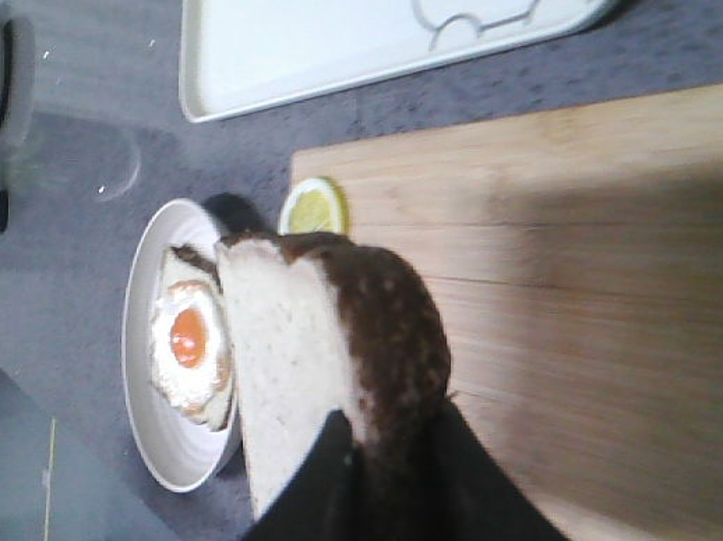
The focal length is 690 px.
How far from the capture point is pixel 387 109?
343 millimetres

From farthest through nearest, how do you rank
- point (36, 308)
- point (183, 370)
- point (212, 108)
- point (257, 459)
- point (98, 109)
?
1. point (36, 308)
2. point (98, 109)
3. point (212, 108)
4. point (183, 370)
5. point (257, 459)

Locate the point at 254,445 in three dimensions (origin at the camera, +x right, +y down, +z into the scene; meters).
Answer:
(-0.026, 0.042, 0.167)

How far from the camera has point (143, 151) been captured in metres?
0.623

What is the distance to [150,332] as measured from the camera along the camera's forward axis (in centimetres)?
50.6

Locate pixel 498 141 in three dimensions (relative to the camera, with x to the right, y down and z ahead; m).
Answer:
(0.053, -0.050, 0.263)

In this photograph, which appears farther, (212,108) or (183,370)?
(212,108)

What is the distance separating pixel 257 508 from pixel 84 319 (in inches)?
24.44

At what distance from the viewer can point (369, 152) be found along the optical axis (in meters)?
0.328

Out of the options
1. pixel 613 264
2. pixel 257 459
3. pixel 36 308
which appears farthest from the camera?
pixel 36 308

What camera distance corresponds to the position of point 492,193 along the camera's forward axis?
0.266 meters

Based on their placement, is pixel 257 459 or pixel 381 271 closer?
pixel 381 271

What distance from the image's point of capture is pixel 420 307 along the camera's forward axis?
0.107 metres

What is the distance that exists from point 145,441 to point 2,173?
773mm

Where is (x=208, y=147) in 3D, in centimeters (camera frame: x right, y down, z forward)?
(-11.3, -9.1, 51.4)

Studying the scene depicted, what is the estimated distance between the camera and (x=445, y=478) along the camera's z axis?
0.088 m

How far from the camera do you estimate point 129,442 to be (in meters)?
0.617

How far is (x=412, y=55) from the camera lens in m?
0.323

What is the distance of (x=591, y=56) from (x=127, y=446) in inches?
20.70

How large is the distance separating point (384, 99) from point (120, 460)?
1.465 ft

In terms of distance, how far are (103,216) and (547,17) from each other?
552 millimetres

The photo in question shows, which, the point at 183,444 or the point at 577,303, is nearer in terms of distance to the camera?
the point at 577,303

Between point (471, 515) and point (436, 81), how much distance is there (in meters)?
0.263
